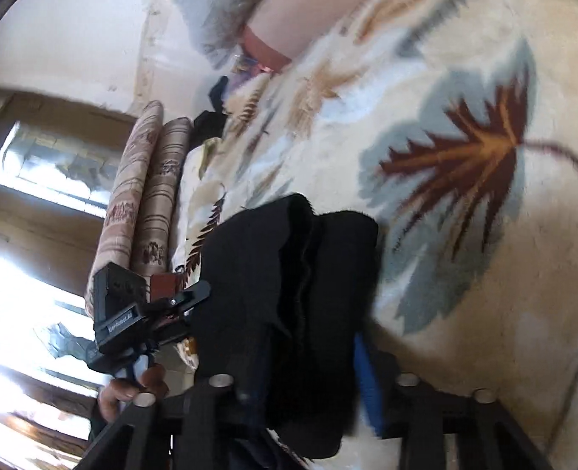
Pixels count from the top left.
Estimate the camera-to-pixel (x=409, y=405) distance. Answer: 59mm
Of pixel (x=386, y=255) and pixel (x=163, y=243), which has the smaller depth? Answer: Pixel (x=386, y=255)
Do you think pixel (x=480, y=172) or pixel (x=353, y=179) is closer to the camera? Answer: Pixel (x=480, y=172)
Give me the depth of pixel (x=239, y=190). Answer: 395mm
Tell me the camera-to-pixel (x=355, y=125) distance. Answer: 189mm
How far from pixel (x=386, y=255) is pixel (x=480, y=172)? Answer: 63mm
